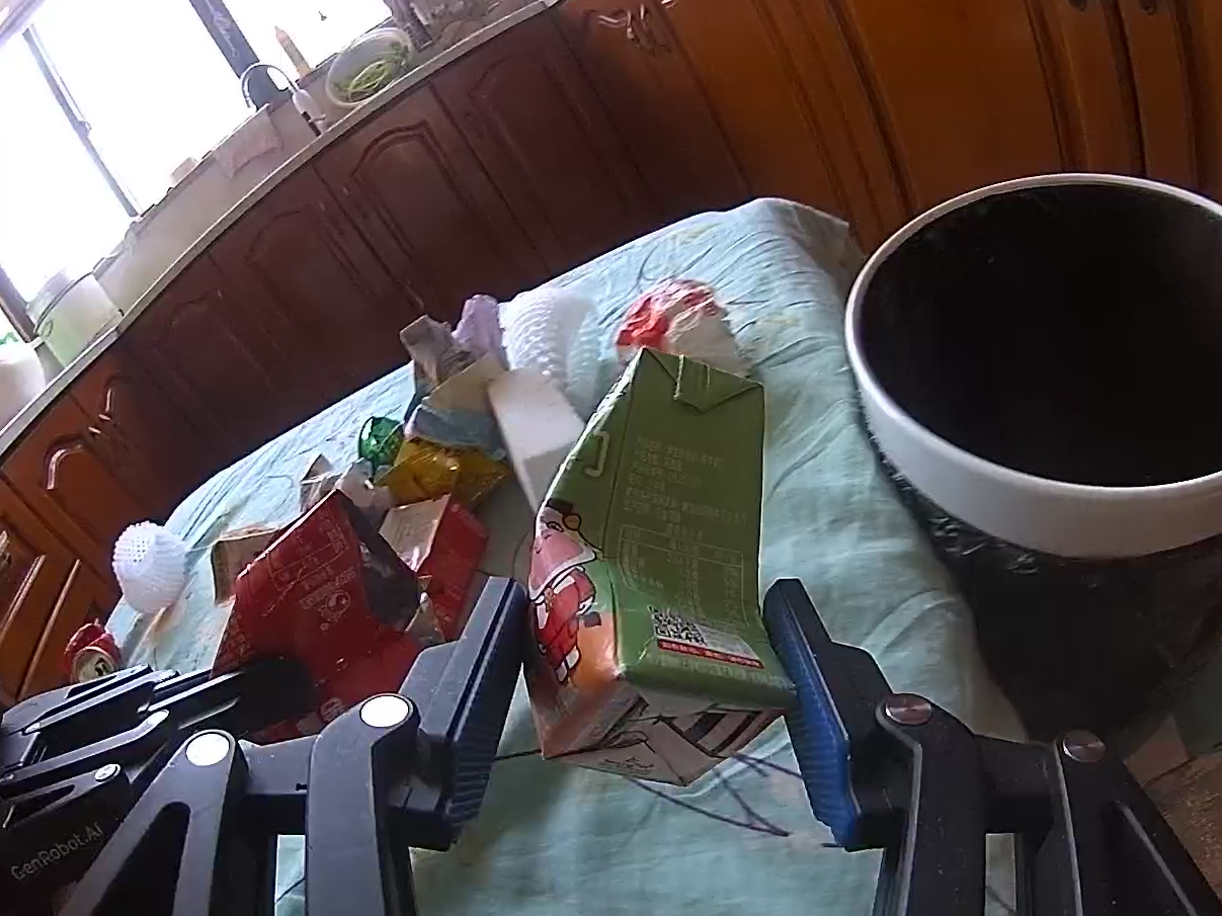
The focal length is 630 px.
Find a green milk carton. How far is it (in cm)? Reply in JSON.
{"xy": [652, 670], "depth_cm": 8.9}
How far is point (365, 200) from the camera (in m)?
1.37
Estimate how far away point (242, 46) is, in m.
1.52
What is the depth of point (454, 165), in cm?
141.7
